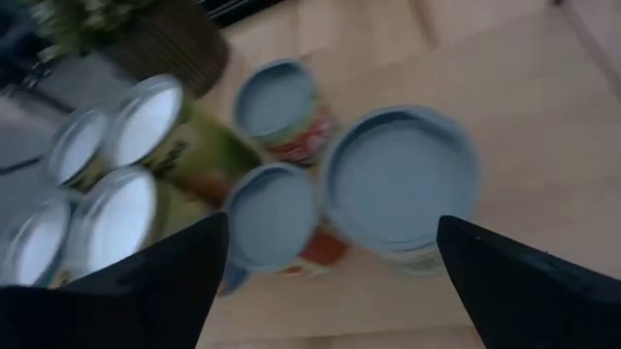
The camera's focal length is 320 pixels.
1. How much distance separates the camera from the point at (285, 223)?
approx. 173 mm
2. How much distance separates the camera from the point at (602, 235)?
approx. 157 mm
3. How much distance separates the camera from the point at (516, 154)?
approx. 188 mm
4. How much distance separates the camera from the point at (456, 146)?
approx. 132 mm
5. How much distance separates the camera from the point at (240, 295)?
approx. 229 mm
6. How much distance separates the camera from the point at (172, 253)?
approx. 73 mm
